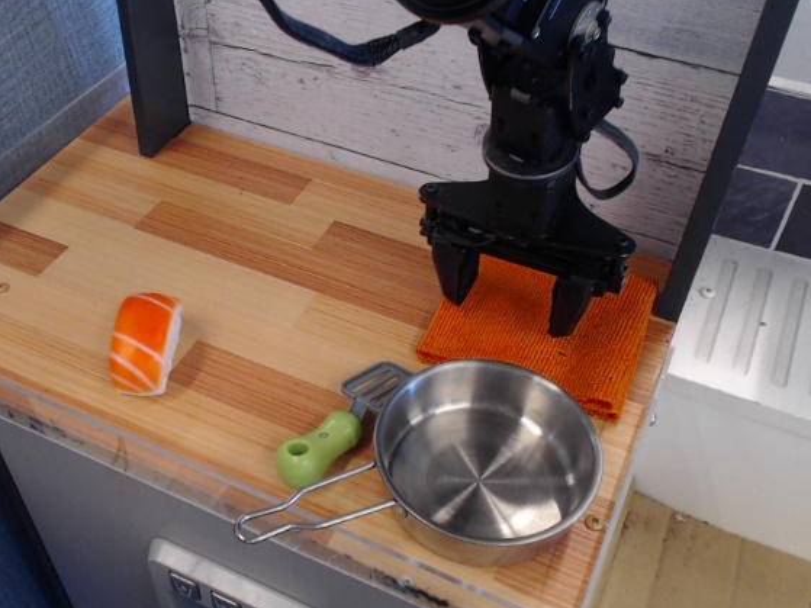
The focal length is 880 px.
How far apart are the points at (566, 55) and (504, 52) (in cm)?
4.5
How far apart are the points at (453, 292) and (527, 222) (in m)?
0.074
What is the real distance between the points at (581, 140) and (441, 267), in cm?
11.1
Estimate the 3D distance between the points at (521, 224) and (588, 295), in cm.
4.7
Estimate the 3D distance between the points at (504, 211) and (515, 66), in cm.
6.9
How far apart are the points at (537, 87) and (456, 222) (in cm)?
9.7
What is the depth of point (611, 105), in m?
0.363
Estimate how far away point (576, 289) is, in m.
0.407
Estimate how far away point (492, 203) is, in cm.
39.7
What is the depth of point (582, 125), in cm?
35.0
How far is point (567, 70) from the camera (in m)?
0.319
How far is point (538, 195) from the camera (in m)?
0.378
